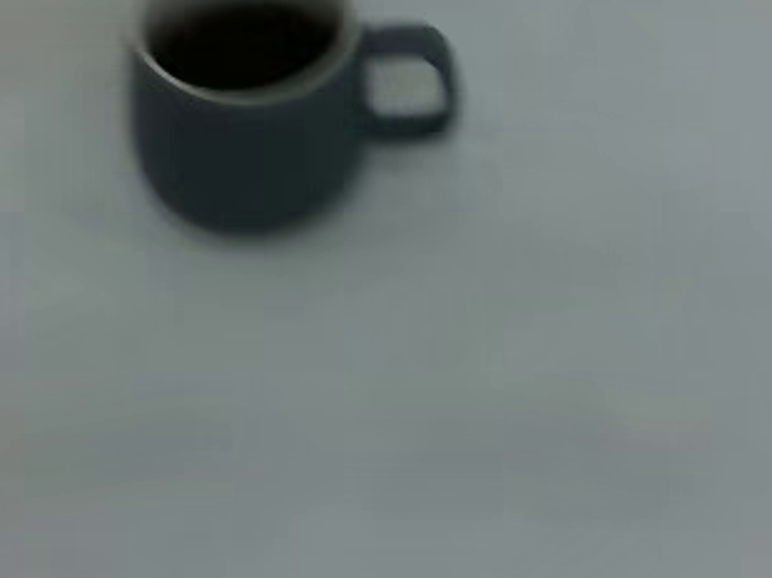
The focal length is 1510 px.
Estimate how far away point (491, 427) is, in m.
0.558
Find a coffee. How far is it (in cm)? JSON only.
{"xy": [240, 43], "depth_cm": 57.0}
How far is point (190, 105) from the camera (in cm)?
52.4
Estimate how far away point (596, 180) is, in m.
0.613
